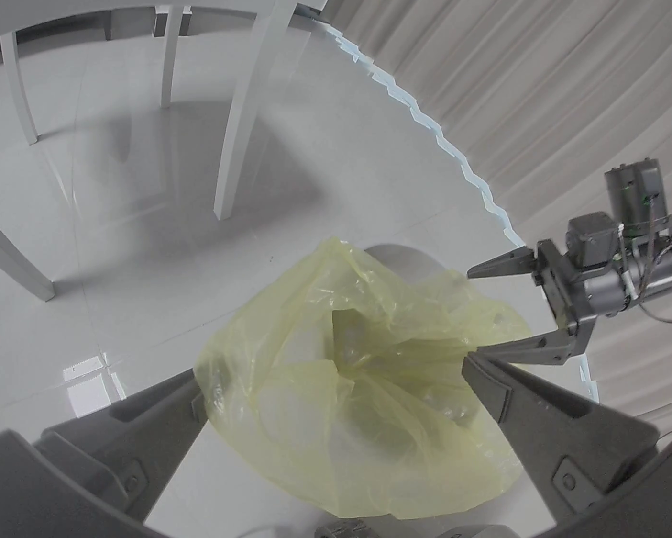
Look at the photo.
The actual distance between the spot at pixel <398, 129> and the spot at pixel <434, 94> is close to 40.1cm.
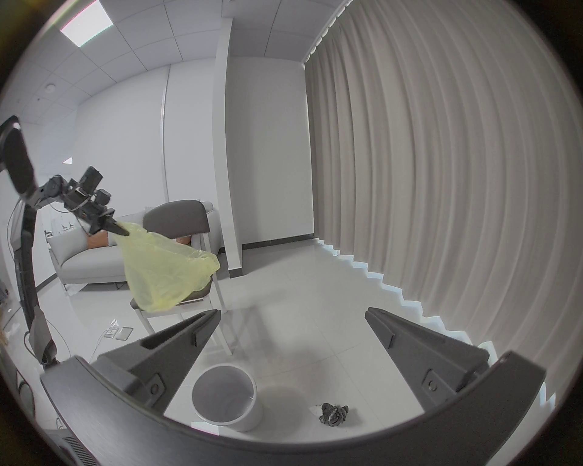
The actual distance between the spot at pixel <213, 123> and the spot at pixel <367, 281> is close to 193.3cm.
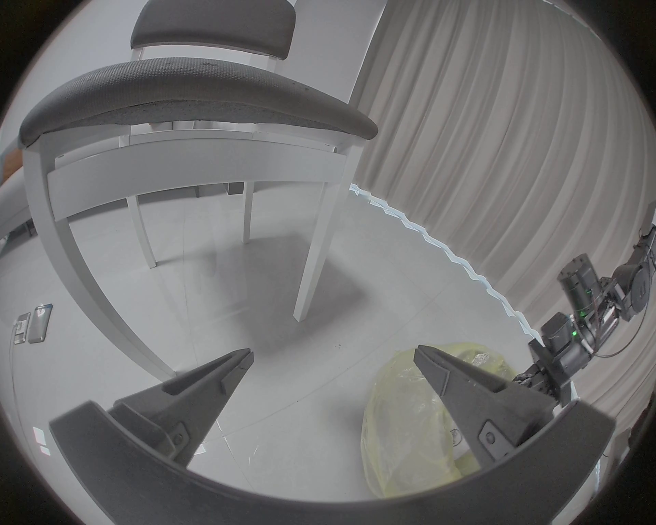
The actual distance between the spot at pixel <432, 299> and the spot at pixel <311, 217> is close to 71.0cm.
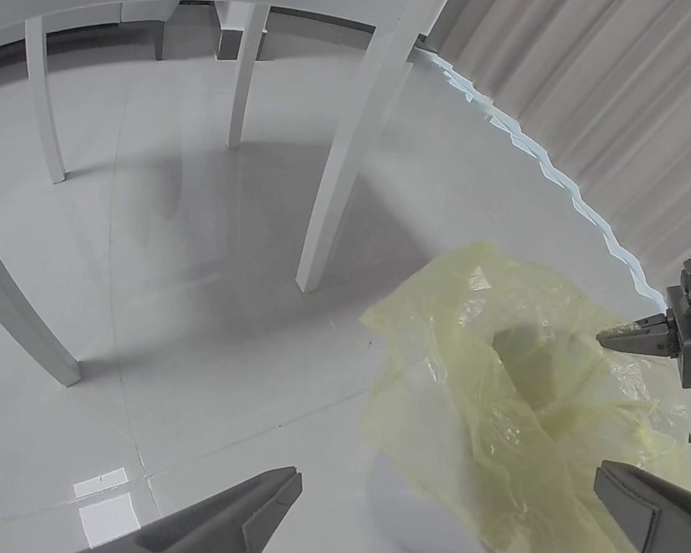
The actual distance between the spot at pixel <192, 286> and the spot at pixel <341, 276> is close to 22.0cm.
